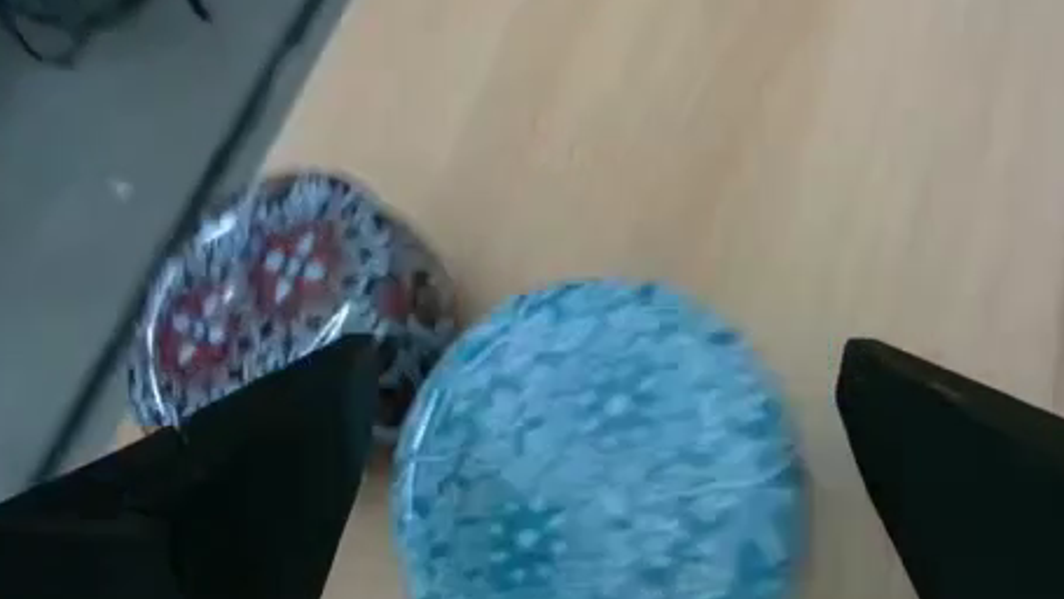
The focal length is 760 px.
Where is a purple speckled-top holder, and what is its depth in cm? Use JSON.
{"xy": [284, 286], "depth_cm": 14.9}
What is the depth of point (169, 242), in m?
1.679
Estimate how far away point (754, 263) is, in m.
0.157
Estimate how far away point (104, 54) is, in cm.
209.0
